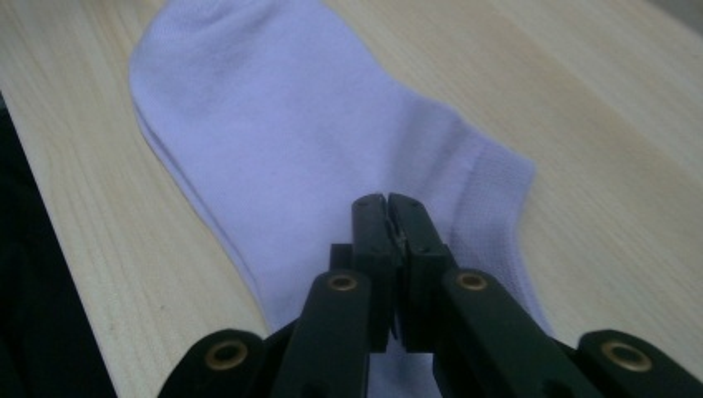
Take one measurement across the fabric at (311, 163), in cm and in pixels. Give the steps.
Physical size ≈ 12.5 cm
Edges: (166, 166), (526, 159)
Size in pixels = √((526 - 166)² + (166 - 159)²) = 360 px
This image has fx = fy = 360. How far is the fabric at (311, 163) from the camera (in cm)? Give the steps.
Depth = focal length · physical size / size in pixels = 360 · 12.5 / 360 = 12.5 cm
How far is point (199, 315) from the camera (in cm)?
11.1
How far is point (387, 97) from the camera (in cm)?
12.0
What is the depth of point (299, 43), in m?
0.133
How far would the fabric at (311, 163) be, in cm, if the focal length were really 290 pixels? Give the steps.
Depth = focal length · physical size / size in pixels = 290 · 12.5 / 360 = 10.1 cm
